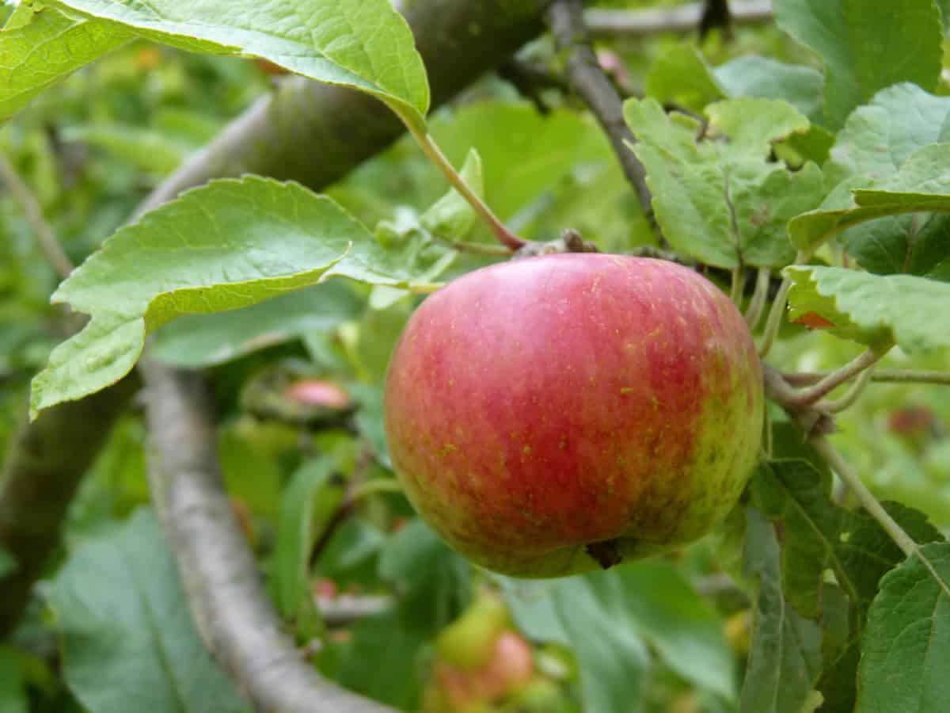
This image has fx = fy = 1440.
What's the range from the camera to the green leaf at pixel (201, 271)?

The camera is 27.8 cm from the green leaf at pixel (201, 271).

